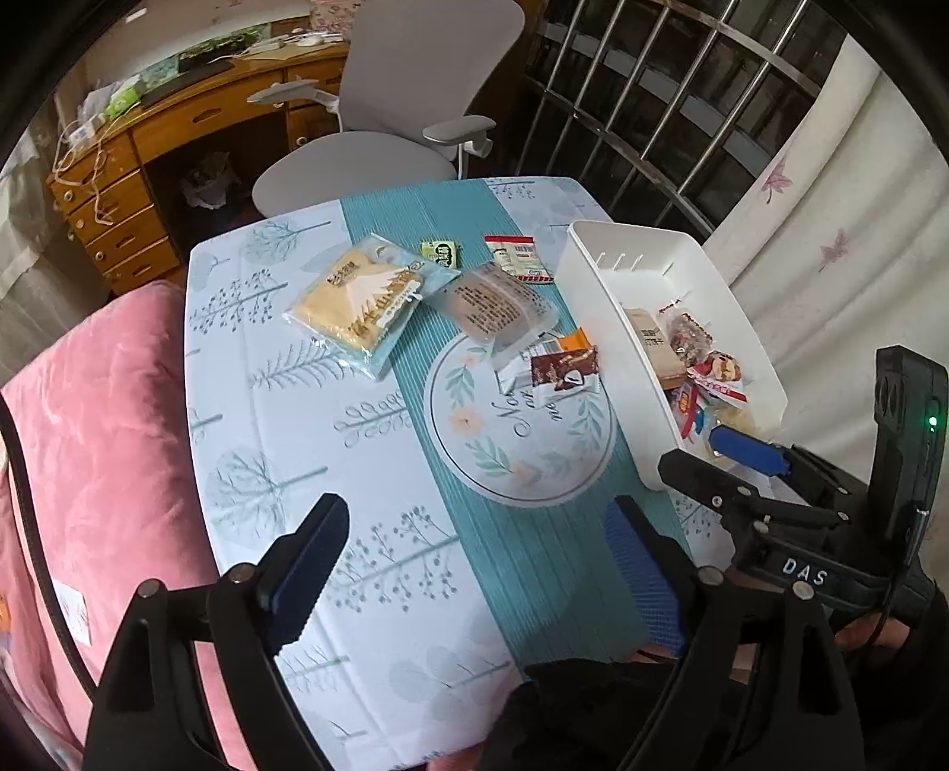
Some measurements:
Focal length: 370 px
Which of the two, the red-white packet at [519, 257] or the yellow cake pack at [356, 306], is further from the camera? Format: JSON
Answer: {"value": "red-white packet"}
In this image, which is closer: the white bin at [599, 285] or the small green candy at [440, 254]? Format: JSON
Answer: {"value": "white bin"}
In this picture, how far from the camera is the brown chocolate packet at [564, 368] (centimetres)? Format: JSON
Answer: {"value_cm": 36.5}
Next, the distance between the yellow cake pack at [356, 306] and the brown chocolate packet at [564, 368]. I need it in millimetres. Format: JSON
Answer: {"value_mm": 220}
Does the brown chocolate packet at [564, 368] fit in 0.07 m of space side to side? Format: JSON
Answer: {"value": true}
